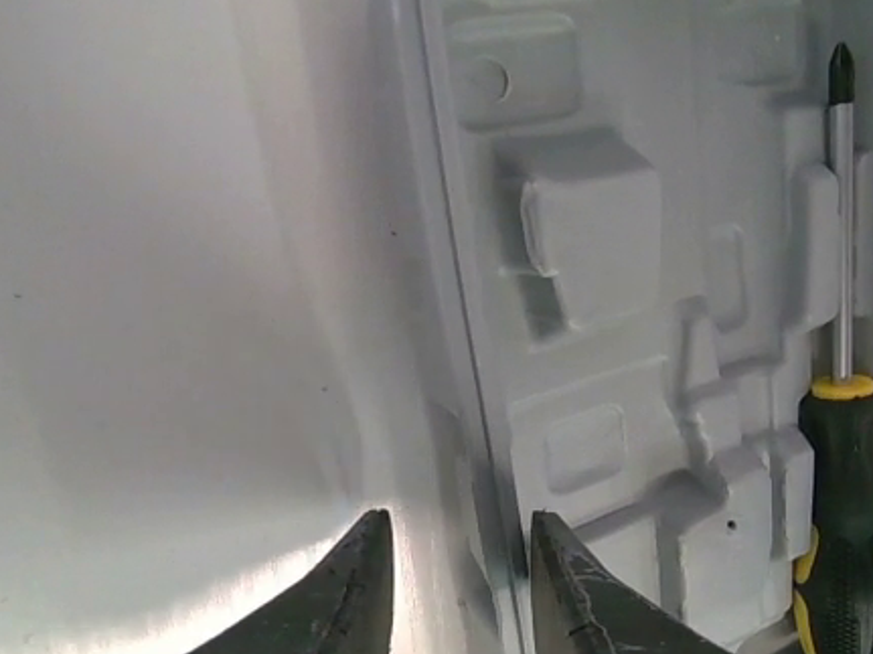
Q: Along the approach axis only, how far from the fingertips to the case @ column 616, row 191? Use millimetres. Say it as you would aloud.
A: fifty millimetres
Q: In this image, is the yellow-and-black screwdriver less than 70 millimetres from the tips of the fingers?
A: no
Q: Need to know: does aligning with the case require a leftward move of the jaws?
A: no
